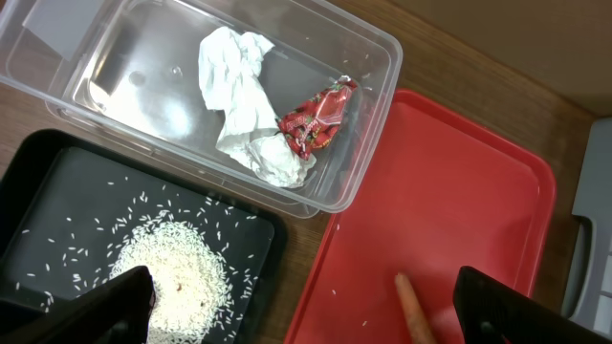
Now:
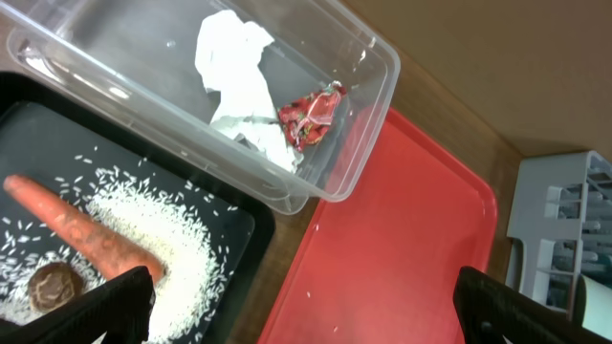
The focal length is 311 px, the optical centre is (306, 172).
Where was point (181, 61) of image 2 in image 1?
[187, 85]
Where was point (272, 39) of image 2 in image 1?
[271, 45]
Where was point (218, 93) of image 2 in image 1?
[222, 111]
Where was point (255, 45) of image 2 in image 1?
[254, 55]
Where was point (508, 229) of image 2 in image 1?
[573, 207]
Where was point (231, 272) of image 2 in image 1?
[256, 277]
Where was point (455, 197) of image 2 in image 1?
[500, 177]
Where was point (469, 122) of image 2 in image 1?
[517, 88]
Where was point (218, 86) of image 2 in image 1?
[220, 106]
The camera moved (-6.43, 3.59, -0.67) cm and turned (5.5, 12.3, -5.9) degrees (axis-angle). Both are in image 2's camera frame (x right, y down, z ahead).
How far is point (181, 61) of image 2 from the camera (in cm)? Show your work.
Match in image 1: (187, 85)
Lens distortion: small
Without the rotation = (187, 85) rotated by (-5.5, -12.3, 5.9) degrees = (116, 92)
Disparity in x = 116 - 181 = -65 px
Pixels from centre = 116 - 306 = -190 px
Depth = (focal length · move right - pixels from centre · move ahead) / disparity = (311 · (-6.43) - (-190) · (-0.67)) / (-65) = (-1999.73 - 127.3) / (-65) = -2127.03 / (-65) = 32.7 cm
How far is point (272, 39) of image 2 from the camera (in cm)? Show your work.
Match in image 1: (271, 45)
Lens distortion: small
Without the rotation = (271, 45) rotated by (-5.5, -12.3, 5.9) degrees = (215, 68)
Disparity in x = 215 - 272 = -57 px
Pixels from centre = 215 - 306 = -91 px
Depth = (focal length · move right - pixels from centre · move ahead) / disparity = (311 · (-6.43) - (-91) · (-0.67)) / (-57) = (-1999.73 - 60.97) / (-57) = -2060.7 / (-57) = 36.2 cm
